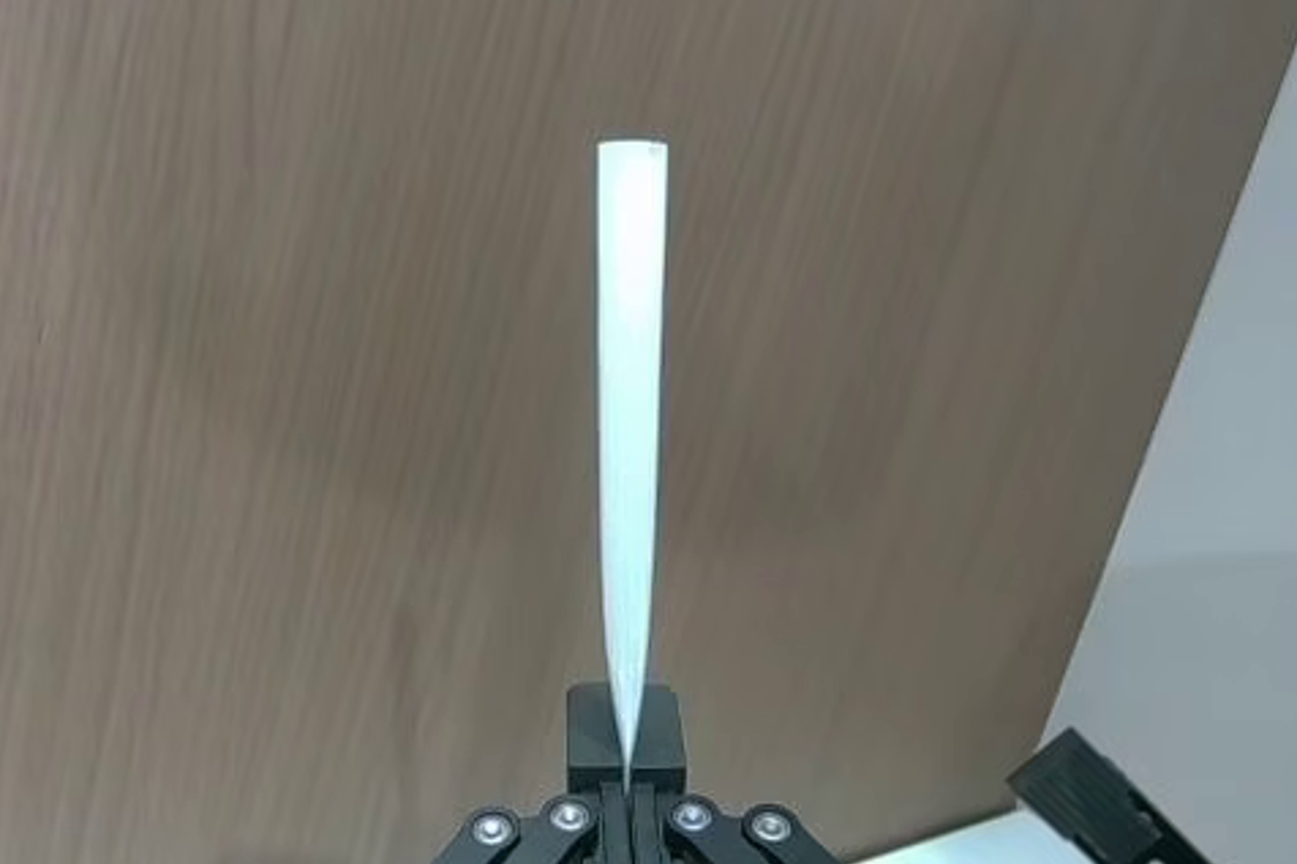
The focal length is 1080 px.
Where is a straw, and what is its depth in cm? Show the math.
Pixel: (630, 423)
Edges: (632, 140), (632, 756)
Size in the image = 756 - 140 = 616 px
Actual size: about 9.1 cm
Distance = focal length * actual size / size in the image = 1080 * 9.1 / 616 = 16.0 cm
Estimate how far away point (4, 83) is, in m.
0.245
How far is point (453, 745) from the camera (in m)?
0.405
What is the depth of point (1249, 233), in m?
0.633
